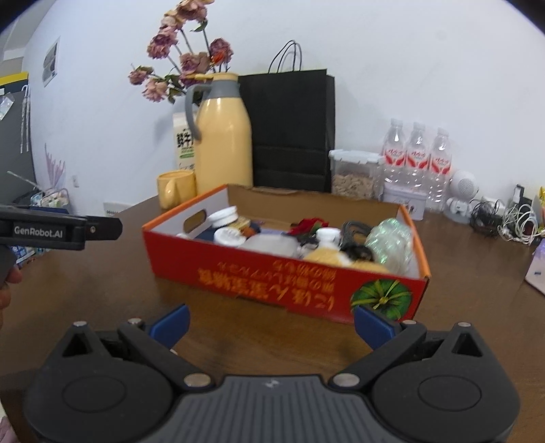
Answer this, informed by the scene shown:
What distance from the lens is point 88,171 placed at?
45.55 inches

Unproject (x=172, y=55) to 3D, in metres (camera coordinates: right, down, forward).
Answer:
(-0.374, -0.706, 0.681)

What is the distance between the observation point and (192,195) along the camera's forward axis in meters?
0.583

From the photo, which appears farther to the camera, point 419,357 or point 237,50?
point 237,50

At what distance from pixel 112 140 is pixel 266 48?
86.1 centimetres

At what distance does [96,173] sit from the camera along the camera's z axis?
1.127 metres

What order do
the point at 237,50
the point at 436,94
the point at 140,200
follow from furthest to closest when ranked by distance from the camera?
1. the point at 140,200
2. the point at 237,50
3. the point at 436,94

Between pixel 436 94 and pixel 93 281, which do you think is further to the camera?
pixel 436 94

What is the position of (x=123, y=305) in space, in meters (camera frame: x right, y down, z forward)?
(-0.183, 0.072, 0.265)

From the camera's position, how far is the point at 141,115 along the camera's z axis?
85.4cm

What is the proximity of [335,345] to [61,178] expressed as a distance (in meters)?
2.074

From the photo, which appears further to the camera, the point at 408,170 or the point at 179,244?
the point at 408,170

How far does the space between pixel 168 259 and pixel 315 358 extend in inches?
7.99

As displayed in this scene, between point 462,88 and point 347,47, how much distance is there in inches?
12.78

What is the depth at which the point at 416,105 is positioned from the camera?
1.649 feet

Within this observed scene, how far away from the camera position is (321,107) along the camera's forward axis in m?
0.511

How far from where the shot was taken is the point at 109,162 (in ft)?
3.422

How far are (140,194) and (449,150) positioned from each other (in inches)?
46.78

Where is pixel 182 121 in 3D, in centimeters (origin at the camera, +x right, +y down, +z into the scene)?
(-25.0, -34.0, 60.2)

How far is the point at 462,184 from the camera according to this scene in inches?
19.20

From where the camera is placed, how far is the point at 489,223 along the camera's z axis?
0.467 m

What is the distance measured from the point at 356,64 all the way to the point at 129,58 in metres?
0.949

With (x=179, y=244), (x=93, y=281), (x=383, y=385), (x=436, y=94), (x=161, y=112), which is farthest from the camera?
(x=161, y=112)
